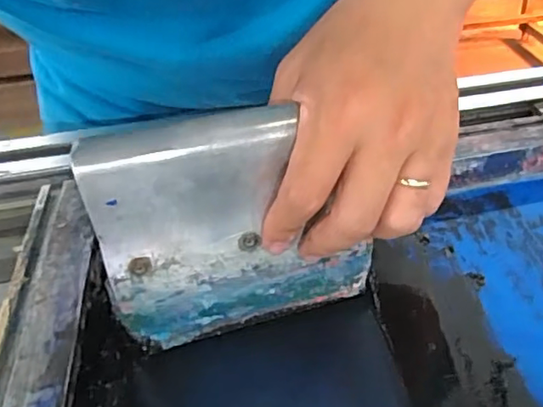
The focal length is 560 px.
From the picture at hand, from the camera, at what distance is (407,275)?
0.34m

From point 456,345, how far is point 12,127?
238.1 centimetres

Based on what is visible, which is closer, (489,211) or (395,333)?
(395,333)

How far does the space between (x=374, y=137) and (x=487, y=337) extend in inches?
5.21

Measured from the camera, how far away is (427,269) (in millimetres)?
333

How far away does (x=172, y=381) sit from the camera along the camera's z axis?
0.31 metres

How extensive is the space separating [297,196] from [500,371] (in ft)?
0.45

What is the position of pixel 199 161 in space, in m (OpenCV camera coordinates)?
(-0.030, -0.019, 0.256)

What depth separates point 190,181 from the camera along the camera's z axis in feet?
0.86

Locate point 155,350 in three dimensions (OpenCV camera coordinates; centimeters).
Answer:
(-5.7, 7.5, 31.2)

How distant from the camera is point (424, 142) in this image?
0.809 ft

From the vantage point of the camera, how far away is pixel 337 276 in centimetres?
31.6

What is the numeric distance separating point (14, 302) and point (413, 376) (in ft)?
0.68

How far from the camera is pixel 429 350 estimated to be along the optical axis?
290 mm

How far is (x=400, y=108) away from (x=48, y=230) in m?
0.23

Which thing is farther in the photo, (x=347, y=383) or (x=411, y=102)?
(x=347, y=383)

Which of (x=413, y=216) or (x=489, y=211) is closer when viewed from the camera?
(x=413, y=216)

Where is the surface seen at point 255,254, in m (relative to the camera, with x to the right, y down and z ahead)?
(-0.007, 0.025, 0.293)

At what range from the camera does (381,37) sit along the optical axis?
247 millimetres

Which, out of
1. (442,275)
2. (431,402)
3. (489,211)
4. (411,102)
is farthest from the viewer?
(489,211)

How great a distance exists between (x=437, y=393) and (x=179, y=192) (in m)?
0.16

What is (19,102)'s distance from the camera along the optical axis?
241.4cm

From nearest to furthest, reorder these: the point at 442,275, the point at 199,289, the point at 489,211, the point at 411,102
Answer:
the point at 411,102 < the point at 199,289 < the point at 442,275 < the point at 489,211
